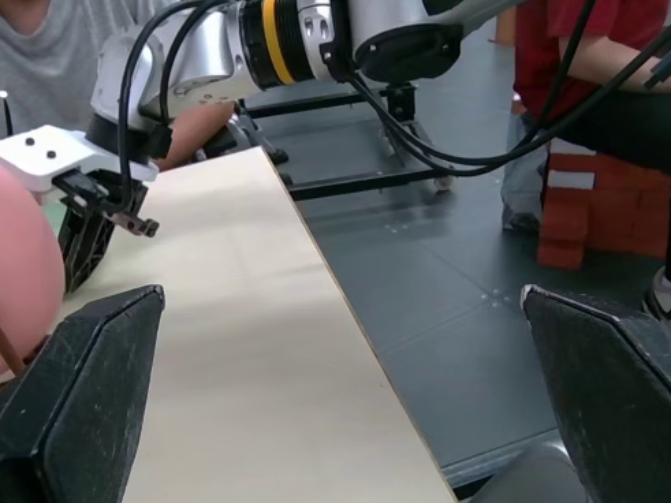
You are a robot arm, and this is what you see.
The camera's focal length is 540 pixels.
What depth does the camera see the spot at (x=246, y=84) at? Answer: around 37.2 centimeters
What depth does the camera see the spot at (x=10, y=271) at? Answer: around 28.4 centimeters
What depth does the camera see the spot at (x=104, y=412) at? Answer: around 7.0 centimeters
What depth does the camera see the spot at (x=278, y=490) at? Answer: around 25.9 centimeters
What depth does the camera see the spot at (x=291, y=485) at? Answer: around 26.0 centimeters
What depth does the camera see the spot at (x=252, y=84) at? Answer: around 37.3 centimeters
